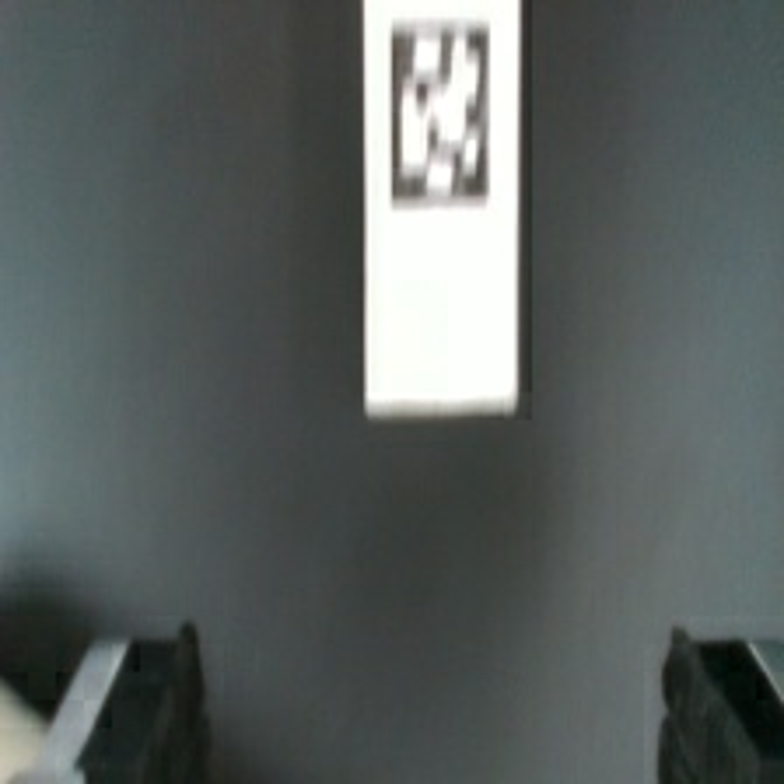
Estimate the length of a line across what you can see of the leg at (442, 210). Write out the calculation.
Actual size: about 3.0 cm
Endpoints: (365, 210), (519, 210)
Size in the image = 519 - 365 = 154 px
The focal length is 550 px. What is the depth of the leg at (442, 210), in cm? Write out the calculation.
Distance from the camera = focal length * actual size / size in the image = 550 * 3.0 / 154 = 10.7 cm
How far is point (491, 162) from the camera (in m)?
0.108
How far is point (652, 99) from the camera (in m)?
0.141
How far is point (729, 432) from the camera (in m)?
0.143
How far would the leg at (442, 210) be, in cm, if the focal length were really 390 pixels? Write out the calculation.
Distance from the camera = focal length * actual size / size in the image = 390 * 3.0 / 154 = 7.6 cm
